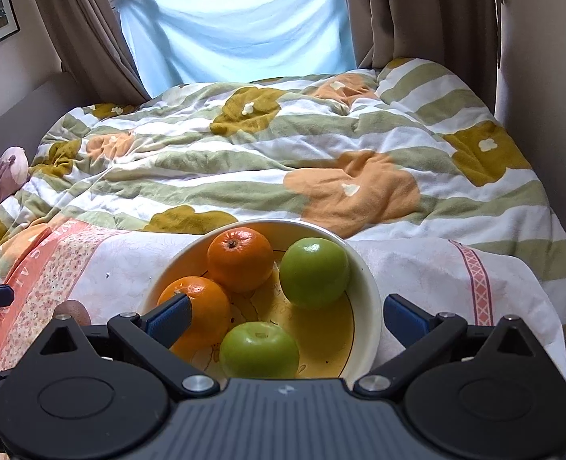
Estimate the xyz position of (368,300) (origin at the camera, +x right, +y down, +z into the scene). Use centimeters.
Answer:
(6.2, 5.2, 20.9)

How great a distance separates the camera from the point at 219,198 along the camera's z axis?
66.6 centimetres

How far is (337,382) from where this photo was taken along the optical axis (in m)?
0.058

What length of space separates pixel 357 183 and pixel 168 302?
0.546 metres

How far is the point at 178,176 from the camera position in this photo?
79.1 cm

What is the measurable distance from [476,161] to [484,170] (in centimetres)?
3.2

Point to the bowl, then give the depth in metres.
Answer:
(365, 283), 0.216 metres

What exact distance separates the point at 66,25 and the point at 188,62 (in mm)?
773

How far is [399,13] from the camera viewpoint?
755 millimetres

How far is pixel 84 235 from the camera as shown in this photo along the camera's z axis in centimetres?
40.6

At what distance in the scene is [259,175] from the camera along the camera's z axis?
0.671 m

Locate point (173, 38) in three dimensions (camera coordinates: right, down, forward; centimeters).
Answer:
(-56.5, -98.3, 124.0)

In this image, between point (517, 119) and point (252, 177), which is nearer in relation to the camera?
point (252, 177)

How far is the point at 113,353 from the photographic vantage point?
0.255 ft

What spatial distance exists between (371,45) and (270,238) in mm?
1034

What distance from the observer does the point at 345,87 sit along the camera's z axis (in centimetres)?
91.9

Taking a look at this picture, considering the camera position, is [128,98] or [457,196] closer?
[457,196]

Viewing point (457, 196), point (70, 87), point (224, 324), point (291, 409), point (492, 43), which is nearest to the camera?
point (291, 409)

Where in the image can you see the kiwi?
(73, 312)
